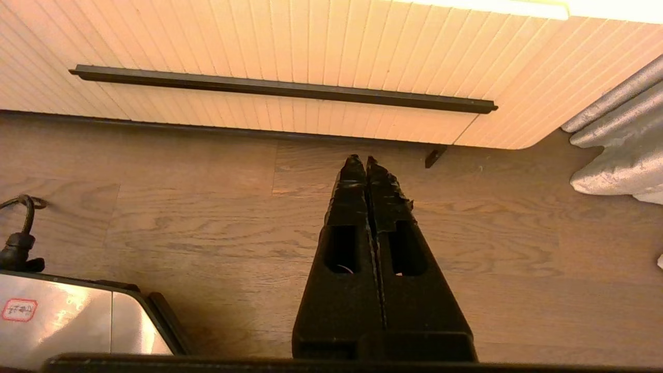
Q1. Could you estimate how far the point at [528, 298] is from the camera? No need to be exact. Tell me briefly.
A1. Its depth is about 26 inches.

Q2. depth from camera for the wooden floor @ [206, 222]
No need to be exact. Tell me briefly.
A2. About 25 inches.

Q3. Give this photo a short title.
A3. Gripper facing a ribbed pale panel

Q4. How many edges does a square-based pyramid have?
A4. Eight

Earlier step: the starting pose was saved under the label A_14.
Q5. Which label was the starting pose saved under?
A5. A_14

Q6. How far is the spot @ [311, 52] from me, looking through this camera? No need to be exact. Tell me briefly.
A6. The depth is 17 inches.

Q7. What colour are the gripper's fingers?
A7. Black

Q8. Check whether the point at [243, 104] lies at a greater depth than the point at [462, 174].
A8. no

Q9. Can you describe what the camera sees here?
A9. A black two-fingered gripper points out over a brown wood-look floor. Beyond it is a pale, ribbed panel with a long dark strip across it, and silvery-grey fabric hangs at the right. At the lower left there is a shiny metallic object with a small red-bordered label, with a black cable near it.

